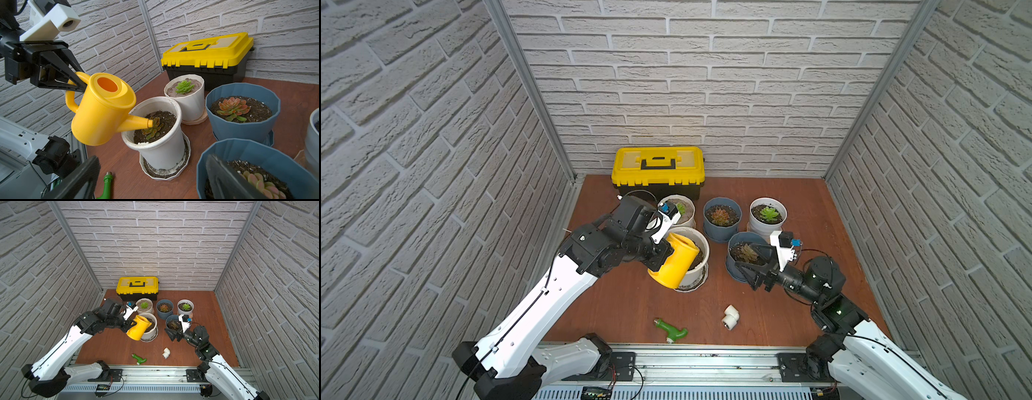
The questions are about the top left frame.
[request] Distance, please: fingertips to the round white pot at 165,151. Use centimeters.
[reply] 18.3cm
[request] In the direction the gripper is pointing, how far off is the yellow watering can at 102,110, in centimeters?
[reply] 9.1cm
[request] hmm, the yellow watering can at 102,110... left of my hand or right?
[reply] Left
